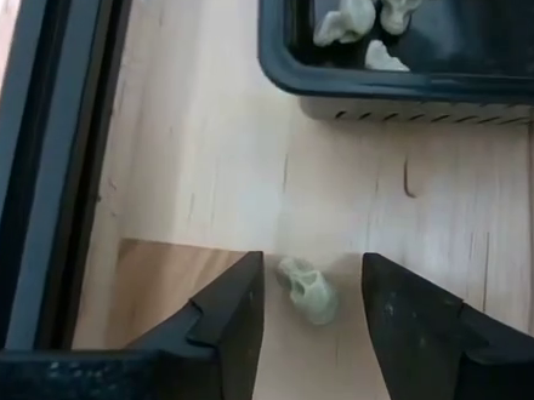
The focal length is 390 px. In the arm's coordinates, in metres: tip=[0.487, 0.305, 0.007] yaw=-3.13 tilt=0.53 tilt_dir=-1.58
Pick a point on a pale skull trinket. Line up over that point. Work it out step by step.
Pale skull trinket: pixel (308, 290)
Going straight down, the gripper lands at: (314, 269)
Offset right in the picture ≈ -0.002 m
Offset up in the picture ≈ -0.005 m
Picture right, in the arm's axes = (cos(yaw), sin(yaw)) = (cos(-3.13), sin(-3.13)) = (-1.000, -0.012)
Picture up, in the arm's axes = (-sin(yaw), cos(yaw)) = (0.012, -1.000)
Move = offset right × picture right + offset up × picture up = -0.002 × (-1.000, -0.012) + (-0.005) × (0.012, -1.000) = (0.002, 0.005) m
New position = tip + move = (0.487, 0.305) + (0.002, 0.005) = (0.489, 0.310) m
Distance to move = √(0.002² + 0.005²) = 0.005 m
Lined up before the move (within 0.02 m)? 0.005 < 0.02, so yes
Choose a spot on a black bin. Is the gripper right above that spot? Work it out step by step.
Black bin: pixel (433, 83)
Going straight down, the gripper lands at: (314, 269)
Offset right in the picture ≈ 0.015 m
Offset up in the picture ≈ 0.031 m
Picture right, in the arm's axes = (cos(yaw), sin(yaw)) = (cos(-3.13), sin(-3.13)) = (-1.000, -0.012)
Picture up, in the arm's axes = (-sin(yaw), cos(yaw)) = (0.012, -1.000)
Move = offset right × picture right + offset up × picture up = 0.015 × (-1.000, -0.012) + 0.031 × (0.012, -1.000) = (-0.015, -0.031) m
New position = tip + move = (0.487, 0.305) + (-0.015, -0.031) = (0.472, 0.274) m
Distance to move = √((-0.015)² + (-0.031)²) = 0.034 m
Lined up (within 0.02 m)? 0.034 ≥ 0.02, so no
